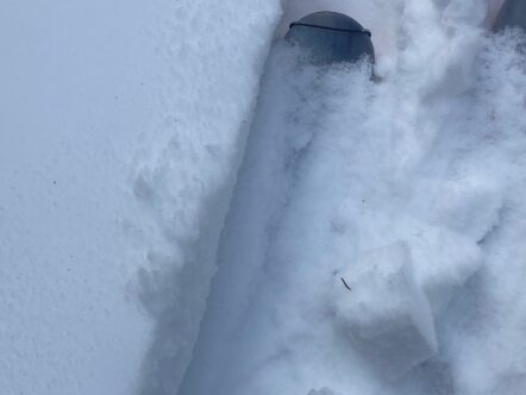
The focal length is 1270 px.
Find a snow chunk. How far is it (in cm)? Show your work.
Position in the image: (405, 295)
Edges: (363, 344), (457, 232)
Size in pixels = sqrt((457 - 363)**2 + (344 - 232)**2) = 146 px
Physical size ~ 15.1 cm
Depth = focal length * physical size / size in pixels = 1270 * 15.1 / 146 = 131.3 cm
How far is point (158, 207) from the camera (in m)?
1.302
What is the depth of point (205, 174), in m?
1.308
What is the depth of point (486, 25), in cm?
143.4
